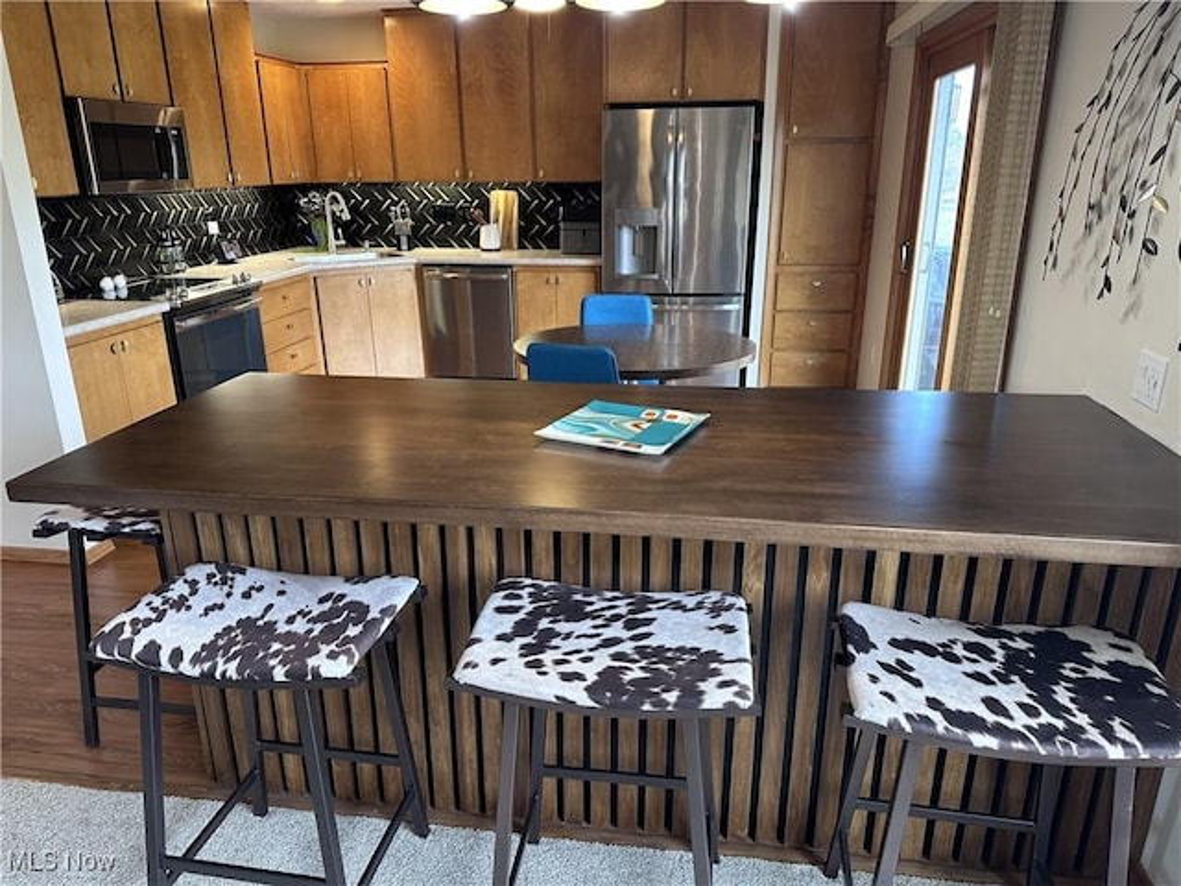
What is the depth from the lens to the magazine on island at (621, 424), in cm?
172.1
